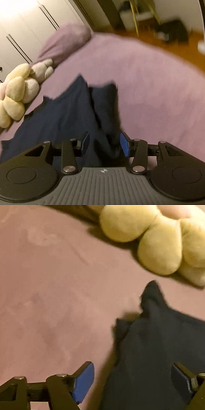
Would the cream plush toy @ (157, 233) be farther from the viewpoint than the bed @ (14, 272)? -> yep
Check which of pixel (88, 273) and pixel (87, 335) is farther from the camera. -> pixel (88, 273)
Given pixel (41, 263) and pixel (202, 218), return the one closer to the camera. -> pixel (41, 263)
